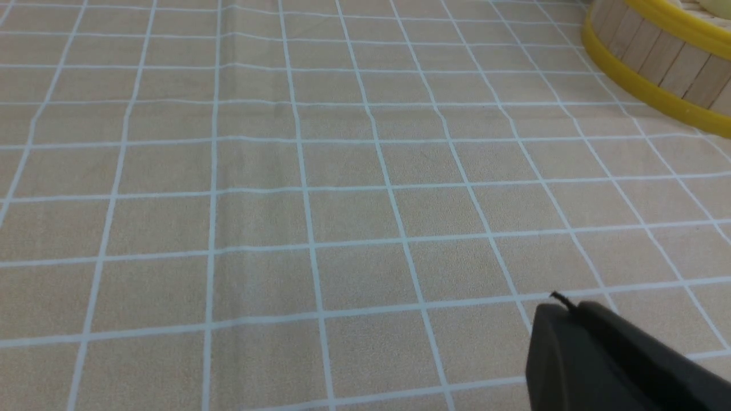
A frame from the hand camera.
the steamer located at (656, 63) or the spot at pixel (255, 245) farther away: the steamer located at (656, 63)
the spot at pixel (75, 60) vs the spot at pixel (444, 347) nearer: the spot at pixel (444, 347)
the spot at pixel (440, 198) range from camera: 29.2 cm
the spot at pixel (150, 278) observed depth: 22.9 cm
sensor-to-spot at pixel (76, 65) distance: 32.6 cm
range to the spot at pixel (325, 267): 24.7 cm
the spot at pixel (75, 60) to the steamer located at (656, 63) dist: 39.8 cm
